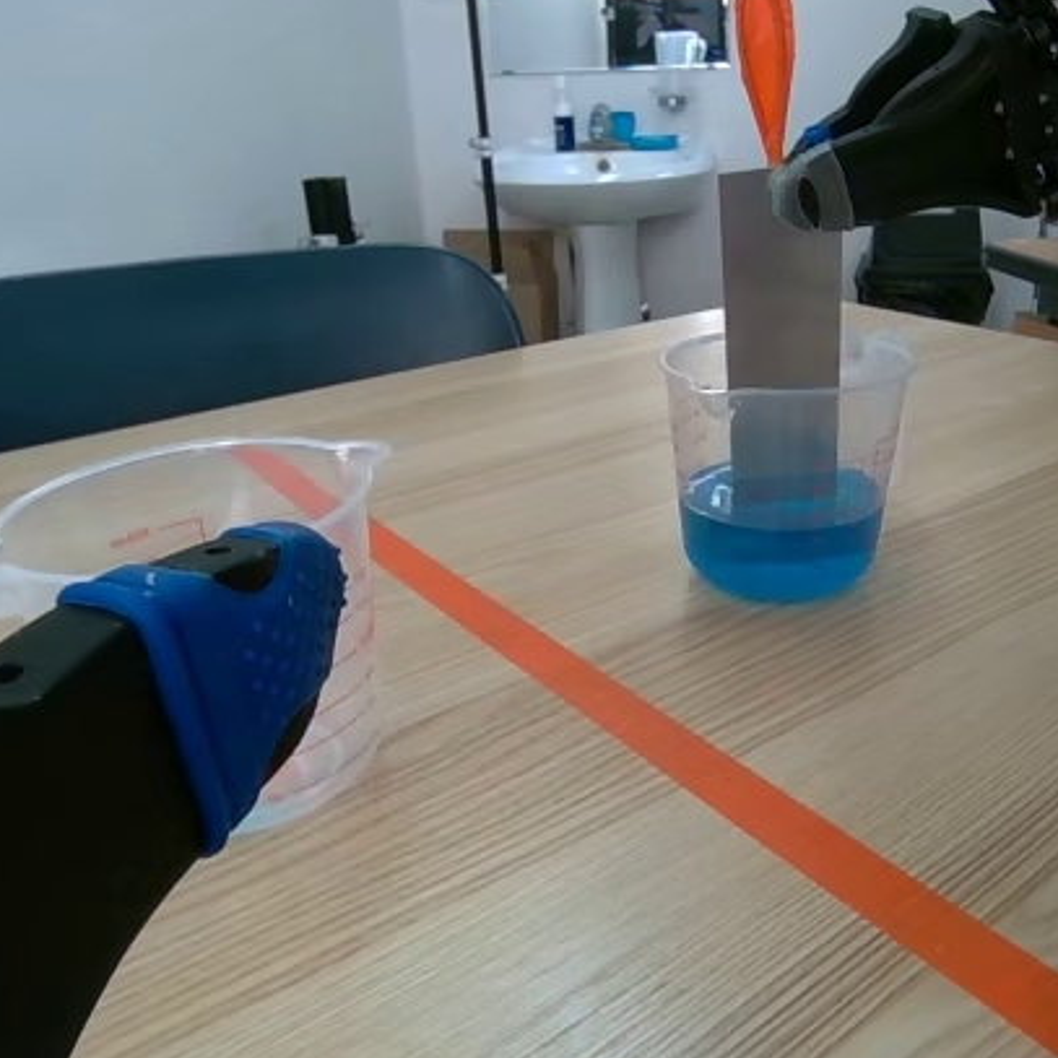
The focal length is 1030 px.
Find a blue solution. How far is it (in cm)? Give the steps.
Pixel: (794, 541)
Edges: (684, 532), (876, 537)
Apparent size = sqrt((876 - 684)^2 + (537 - 532)^2) = 192 px
Real size ≈ 7.3 cm
Distance = focal length * real size / apparent size = 1030 * 7.3 / 192 = 39.2 cm
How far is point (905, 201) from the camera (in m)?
0.333
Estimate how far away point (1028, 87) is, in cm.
31.3
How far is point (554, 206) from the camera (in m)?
2.357
